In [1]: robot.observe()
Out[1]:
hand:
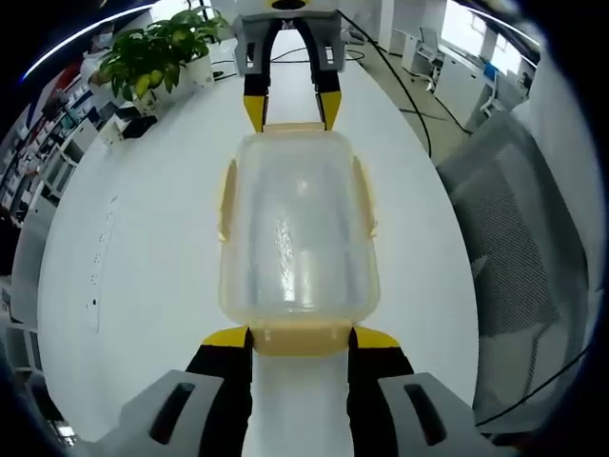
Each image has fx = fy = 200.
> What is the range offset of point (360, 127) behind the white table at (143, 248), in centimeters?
7.4 cm.
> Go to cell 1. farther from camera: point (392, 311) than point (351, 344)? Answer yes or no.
Yes.
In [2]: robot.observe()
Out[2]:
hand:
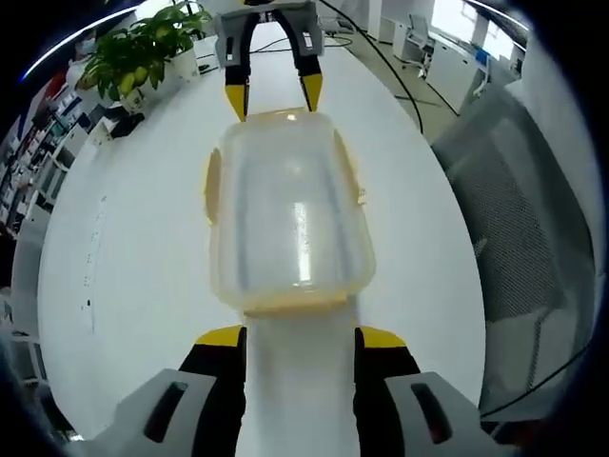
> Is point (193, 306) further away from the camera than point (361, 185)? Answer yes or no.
No.
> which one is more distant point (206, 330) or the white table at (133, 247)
The white table at (133, 247).
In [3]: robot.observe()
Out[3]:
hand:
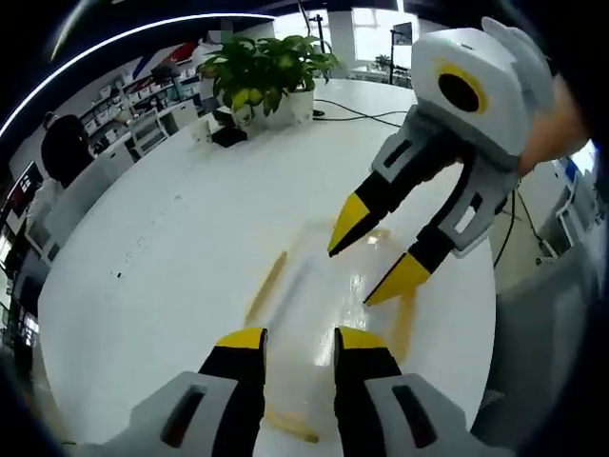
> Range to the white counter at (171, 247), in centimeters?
28.3 cm.
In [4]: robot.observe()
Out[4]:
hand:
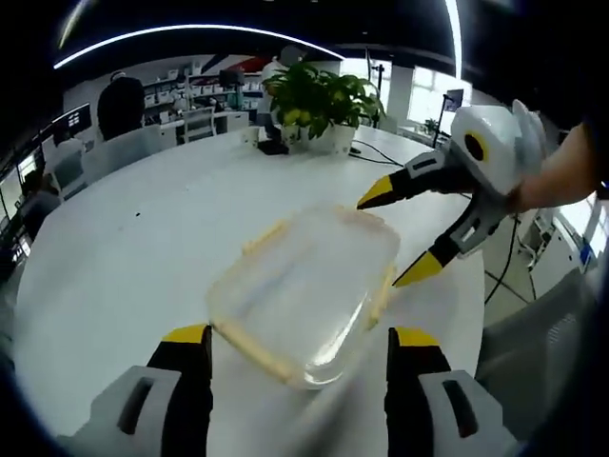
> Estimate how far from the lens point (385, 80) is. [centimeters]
400.6 cm.
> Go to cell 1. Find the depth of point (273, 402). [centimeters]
15.3 cm.
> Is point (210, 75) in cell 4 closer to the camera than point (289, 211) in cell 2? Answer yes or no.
No.
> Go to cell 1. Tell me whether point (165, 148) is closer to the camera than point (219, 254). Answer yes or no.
No.
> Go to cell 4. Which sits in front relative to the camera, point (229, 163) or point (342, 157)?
Point (229, 163).
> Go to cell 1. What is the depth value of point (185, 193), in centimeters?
26.0 cm.
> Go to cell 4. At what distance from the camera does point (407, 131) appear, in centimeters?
271.4 cm.
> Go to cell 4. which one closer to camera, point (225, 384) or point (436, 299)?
Point (225, 384).
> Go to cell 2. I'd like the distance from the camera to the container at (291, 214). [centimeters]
21.4 cm.
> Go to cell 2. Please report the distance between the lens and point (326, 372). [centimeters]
15.5 cm.
